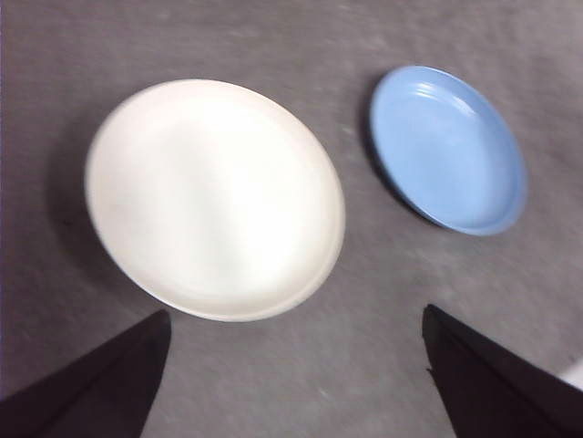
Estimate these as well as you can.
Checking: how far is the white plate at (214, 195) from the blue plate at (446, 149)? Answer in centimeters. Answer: 28.6 centimeters
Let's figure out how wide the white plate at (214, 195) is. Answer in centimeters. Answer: 20.7 centimeters
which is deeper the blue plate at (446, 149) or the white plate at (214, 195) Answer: The blue plate
